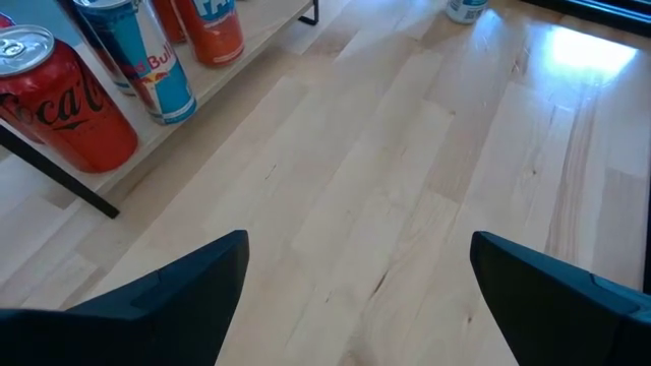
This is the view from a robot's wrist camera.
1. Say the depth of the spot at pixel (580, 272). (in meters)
0.074 meters
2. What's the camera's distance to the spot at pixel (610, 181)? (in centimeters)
38.5 centimeters
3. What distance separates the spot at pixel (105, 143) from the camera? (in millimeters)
299 millimeters
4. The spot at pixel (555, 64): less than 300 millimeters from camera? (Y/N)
N
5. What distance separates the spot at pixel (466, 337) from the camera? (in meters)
0.299 meters
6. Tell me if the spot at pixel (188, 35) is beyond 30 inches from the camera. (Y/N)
N
